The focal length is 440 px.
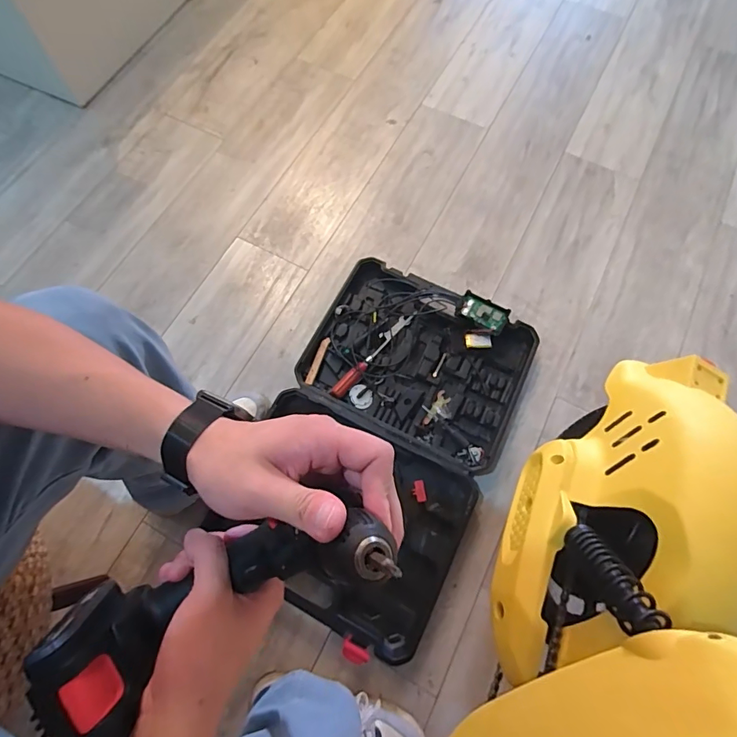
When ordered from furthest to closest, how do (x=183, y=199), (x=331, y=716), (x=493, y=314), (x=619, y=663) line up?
(x=183, y=199), (x=493, y=314), (x=331, y=716), (x=619, y=663)

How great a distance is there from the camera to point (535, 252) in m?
1.032

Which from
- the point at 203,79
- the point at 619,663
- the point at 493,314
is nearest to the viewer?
the point at 619,663

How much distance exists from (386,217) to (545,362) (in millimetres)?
488

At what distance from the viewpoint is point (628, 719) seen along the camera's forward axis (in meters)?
0.366

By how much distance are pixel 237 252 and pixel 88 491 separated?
0.582 metres

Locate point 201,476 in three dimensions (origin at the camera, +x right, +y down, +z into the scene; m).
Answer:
(-0.097, 0.062, 0.256)

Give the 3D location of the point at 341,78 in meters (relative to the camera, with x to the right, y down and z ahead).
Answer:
(-0.076, -0.806, 1.189)

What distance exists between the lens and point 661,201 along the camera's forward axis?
111.2 centimetres

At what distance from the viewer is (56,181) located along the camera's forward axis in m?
1.012

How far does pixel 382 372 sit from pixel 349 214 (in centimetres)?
40.8

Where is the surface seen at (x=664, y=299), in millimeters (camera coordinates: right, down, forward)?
(655, -157, 1018)

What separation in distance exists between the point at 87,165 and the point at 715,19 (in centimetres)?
178.7

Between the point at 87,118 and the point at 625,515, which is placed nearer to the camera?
the point at 625,515

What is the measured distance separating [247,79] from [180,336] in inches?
29.33

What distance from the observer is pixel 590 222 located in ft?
3.485

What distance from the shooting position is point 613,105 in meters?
1.188

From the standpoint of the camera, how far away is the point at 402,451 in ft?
2.789

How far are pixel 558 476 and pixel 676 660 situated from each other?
26.1 cm

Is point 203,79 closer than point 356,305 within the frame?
No

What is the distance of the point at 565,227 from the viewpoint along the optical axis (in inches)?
41.49

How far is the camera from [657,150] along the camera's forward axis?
45.16 inches

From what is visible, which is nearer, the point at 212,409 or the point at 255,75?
the point at 212,409
